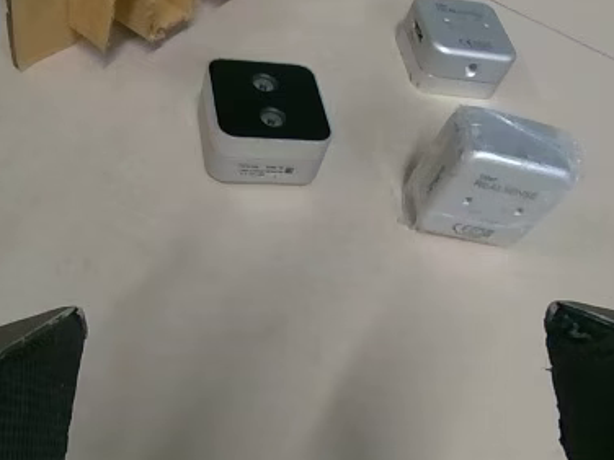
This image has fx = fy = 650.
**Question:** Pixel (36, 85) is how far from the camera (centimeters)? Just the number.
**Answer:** 23.6

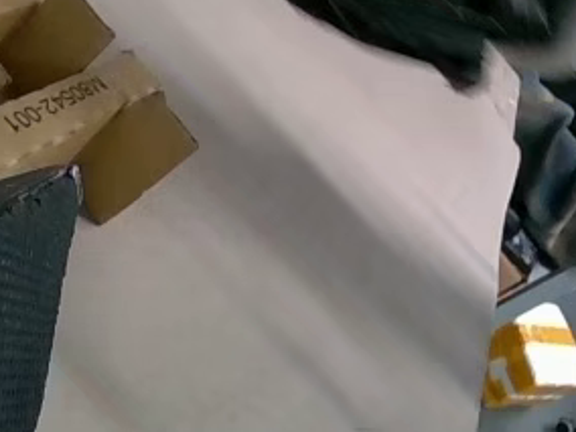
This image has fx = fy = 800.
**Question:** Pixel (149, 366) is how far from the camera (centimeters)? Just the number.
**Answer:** 25.8

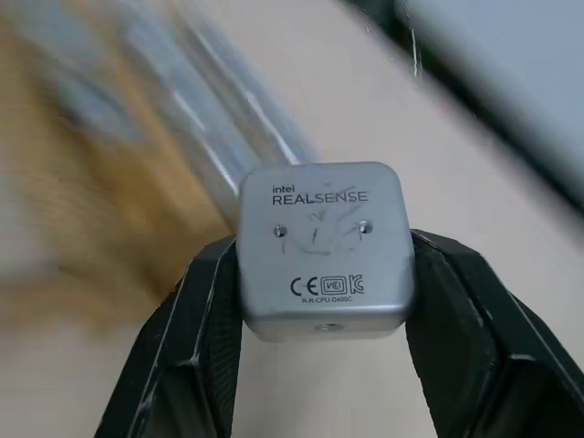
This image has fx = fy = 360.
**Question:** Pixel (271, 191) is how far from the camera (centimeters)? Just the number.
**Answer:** 9.2

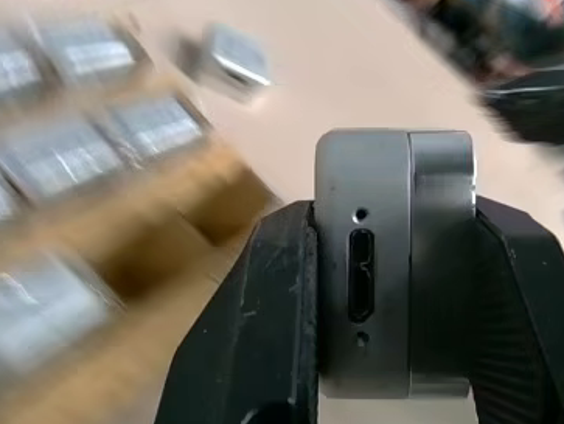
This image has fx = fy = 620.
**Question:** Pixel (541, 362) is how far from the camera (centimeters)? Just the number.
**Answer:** 6.0

